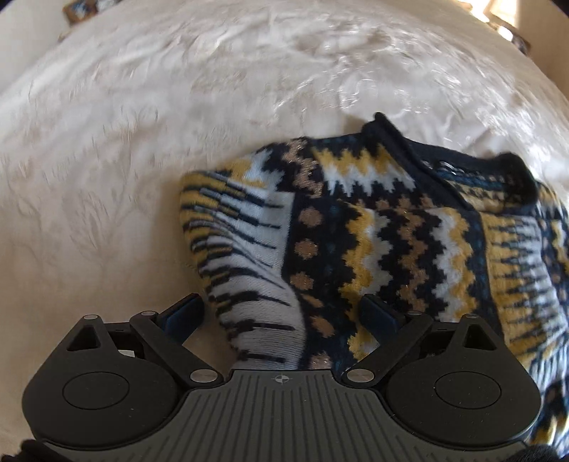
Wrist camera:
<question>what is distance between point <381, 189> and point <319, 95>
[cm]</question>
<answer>11.4 centimetres</answer>
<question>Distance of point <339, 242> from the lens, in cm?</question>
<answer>14.7 centimetres</answer>
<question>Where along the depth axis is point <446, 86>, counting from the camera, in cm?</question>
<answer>26.1 centimetres</answer>
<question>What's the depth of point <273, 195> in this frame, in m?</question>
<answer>0.159 metres</answer>
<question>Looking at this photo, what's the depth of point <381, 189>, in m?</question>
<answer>0.171 metres</answer>
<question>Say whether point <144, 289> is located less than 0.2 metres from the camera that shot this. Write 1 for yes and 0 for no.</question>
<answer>1</answer>
